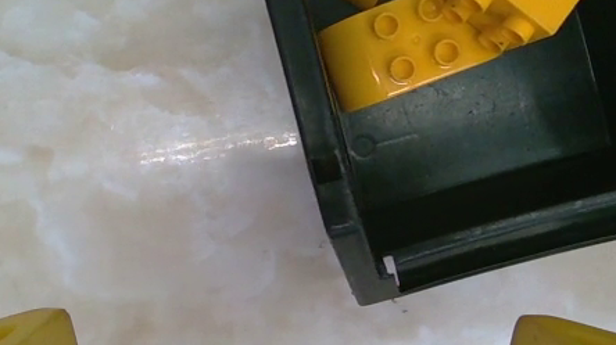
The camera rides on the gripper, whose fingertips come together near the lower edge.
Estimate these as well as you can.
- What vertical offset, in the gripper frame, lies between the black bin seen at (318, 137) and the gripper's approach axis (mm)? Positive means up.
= 12
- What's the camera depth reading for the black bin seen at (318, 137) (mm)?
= 139
